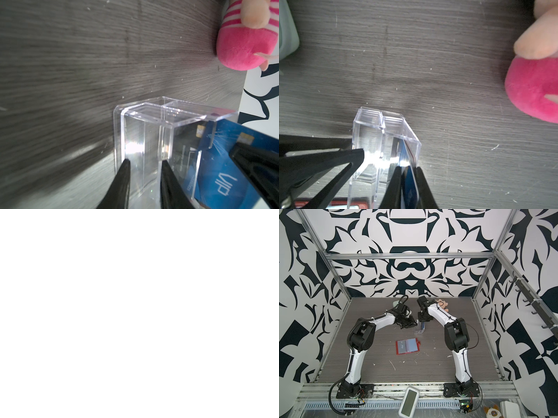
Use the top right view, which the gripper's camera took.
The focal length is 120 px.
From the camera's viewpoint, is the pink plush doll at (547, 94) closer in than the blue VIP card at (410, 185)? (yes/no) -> No.
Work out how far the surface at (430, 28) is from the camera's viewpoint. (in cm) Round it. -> 14 centimeters.
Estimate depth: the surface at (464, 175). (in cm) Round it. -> 17 centimeters.
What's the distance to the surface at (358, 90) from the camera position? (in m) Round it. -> 0.15 meters.
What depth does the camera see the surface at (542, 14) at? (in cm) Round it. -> 12 centimeters.
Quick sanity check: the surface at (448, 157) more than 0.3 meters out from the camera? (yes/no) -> No.
